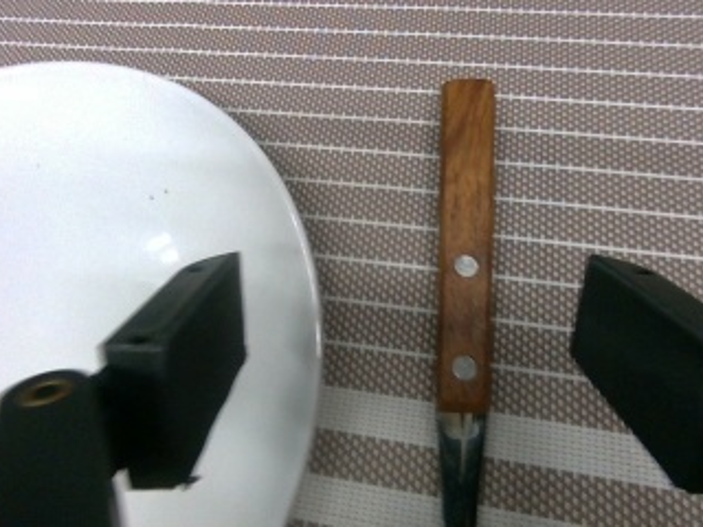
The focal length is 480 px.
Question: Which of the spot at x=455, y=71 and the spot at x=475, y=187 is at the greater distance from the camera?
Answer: the spot at x=455, y=71

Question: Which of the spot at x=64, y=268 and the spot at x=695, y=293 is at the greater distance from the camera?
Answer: the spot at x=64, y=268

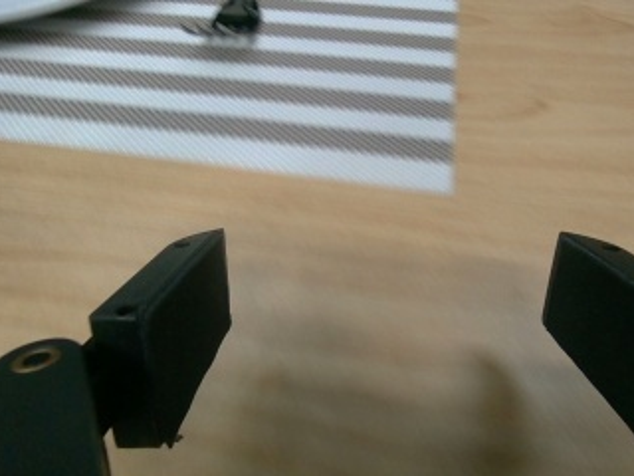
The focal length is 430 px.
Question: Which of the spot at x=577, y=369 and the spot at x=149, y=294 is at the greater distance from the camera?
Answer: the spot at x=577, y=369

